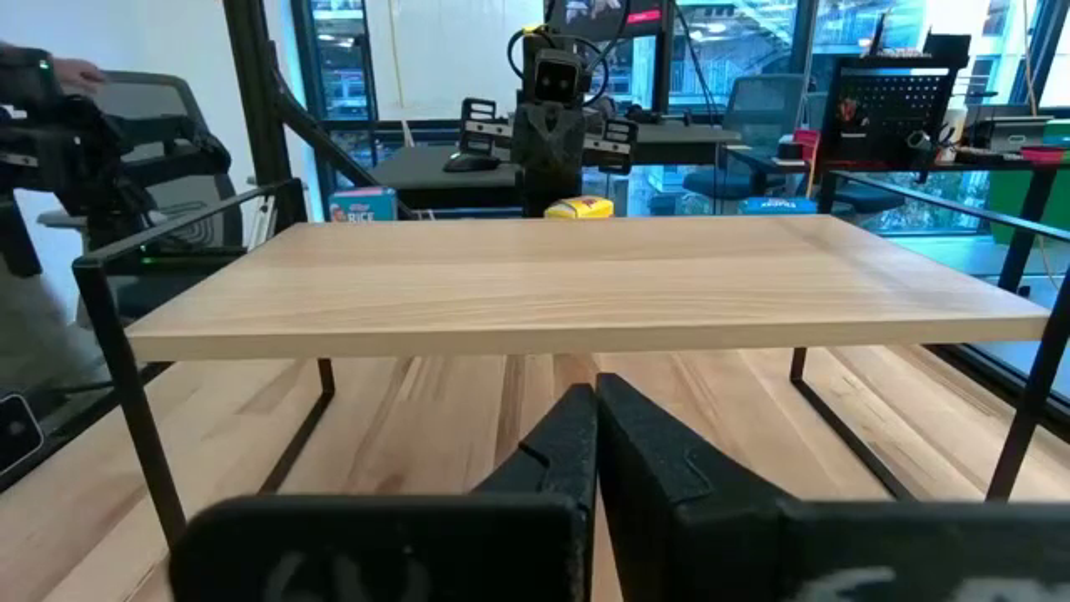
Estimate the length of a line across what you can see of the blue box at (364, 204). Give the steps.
True size: about 7.6 cm
Opposite edges: (330, 204), (395, 204)
Size in the image = 395 - 330 = 65 px
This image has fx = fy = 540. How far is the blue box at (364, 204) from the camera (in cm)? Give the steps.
Depth = focal length * true size / size in the image = 540 * 7.6 / 65 = 63.1 cm
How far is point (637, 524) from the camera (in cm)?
7.4
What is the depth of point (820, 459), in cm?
37.5
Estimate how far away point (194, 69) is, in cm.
276.0
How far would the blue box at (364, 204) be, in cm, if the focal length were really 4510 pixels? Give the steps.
Depth = focal length * true size / size in the image = 4510 * 7.6 / 65 = 527.3 cm
